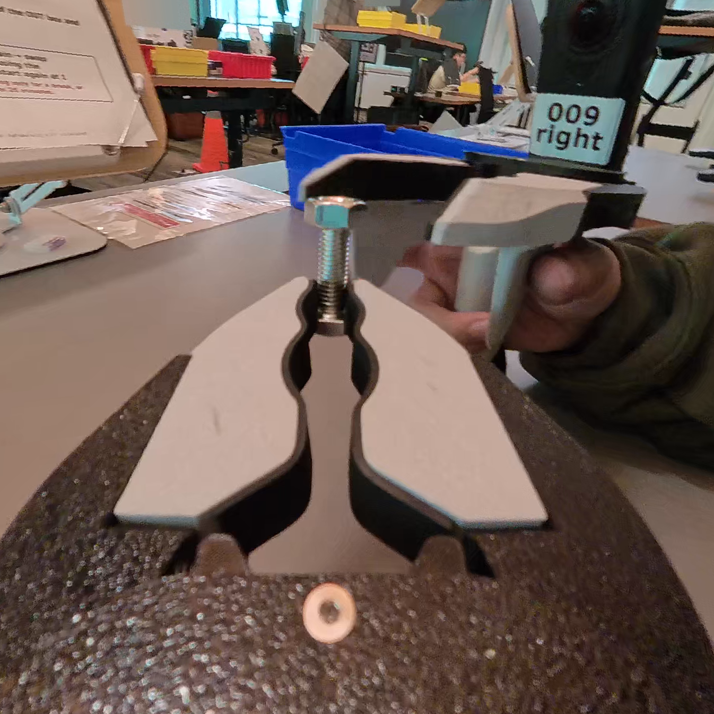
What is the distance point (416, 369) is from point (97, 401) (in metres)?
0.225

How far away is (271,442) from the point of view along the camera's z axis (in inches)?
2.96

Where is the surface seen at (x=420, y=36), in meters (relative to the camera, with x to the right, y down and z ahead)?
(0.451, -2.334, 2.924)

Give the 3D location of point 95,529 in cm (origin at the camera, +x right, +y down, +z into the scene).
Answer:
(-3.8, 2.4, 6.1)

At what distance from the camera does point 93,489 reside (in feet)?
0.217

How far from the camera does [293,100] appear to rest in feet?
11.350

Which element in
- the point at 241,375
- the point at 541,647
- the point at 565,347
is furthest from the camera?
the point at 565,347

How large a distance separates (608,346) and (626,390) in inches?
1.17

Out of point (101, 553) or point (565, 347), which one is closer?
point (101, 553)

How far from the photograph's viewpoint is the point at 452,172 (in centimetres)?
17.5

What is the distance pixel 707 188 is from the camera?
97.1cm

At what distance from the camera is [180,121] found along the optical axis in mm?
4344

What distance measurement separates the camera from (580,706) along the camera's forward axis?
0.047 m

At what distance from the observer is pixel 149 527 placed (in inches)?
2.48

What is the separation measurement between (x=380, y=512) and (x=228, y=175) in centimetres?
75.1

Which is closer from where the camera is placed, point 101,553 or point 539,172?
point 101,553

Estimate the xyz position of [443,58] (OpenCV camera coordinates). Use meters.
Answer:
(0.745, -2.652, 3.591)

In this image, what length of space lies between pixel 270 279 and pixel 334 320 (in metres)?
0.288

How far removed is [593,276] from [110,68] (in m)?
0.408

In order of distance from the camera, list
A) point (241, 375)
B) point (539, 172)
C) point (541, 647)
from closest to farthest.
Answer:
point (541, 647)
point (241, 375)
point (539, 172)

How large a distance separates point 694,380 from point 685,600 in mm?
231

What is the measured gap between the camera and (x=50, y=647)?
0.047 meters

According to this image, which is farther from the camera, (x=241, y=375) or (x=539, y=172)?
(x=539, y=172)
